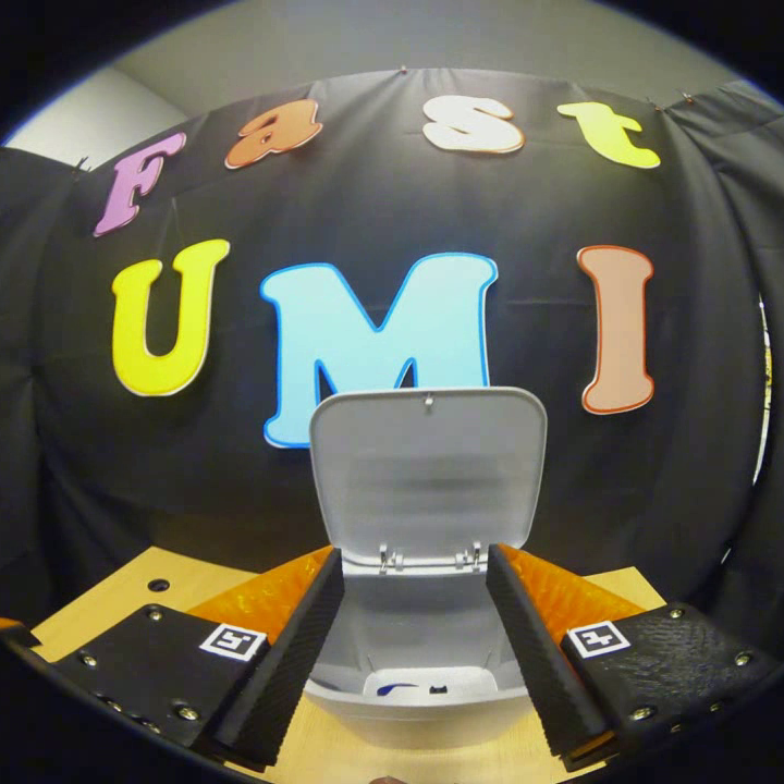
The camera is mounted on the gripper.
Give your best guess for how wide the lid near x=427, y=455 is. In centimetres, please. 19.0
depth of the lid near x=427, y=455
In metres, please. 0.267
